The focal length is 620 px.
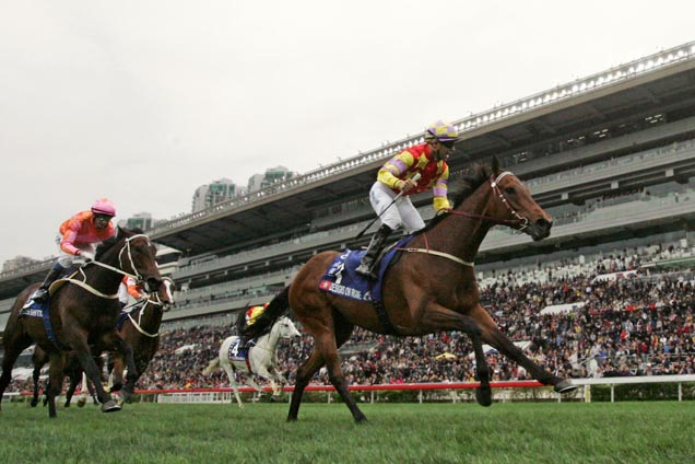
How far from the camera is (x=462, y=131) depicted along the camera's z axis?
129ft

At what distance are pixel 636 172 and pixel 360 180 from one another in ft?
65.8

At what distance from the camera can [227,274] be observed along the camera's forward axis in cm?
6119

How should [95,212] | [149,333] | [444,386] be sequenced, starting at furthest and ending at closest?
[444,386] > [149,333] > [95,212]

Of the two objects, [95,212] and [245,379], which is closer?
[95,212]

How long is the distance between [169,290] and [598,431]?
403 inches

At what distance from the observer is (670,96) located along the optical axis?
1308 inches

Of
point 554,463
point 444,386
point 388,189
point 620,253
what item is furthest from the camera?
point 620,253

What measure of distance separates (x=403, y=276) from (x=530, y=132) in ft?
111

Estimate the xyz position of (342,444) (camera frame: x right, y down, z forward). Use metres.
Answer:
(-0.03, 1.47, 4.30)

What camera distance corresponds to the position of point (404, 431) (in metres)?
5.06

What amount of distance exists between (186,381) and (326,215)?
20.3 meters

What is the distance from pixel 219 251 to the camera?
64.6 metres

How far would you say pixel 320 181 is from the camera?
47969 mm

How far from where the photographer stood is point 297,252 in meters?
51.8

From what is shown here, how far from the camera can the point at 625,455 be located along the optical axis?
11.2 ft

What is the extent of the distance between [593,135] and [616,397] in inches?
900

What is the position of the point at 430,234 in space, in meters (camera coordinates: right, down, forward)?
(0.91, 0.03, 6.84)

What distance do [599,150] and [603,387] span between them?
845 inches

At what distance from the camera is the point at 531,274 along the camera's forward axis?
31.7 m

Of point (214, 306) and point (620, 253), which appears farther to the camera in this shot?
point (214, 306)

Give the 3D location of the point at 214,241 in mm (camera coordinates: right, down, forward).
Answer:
(-13677, 957, 64125)

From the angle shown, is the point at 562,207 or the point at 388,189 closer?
the point at 388,189
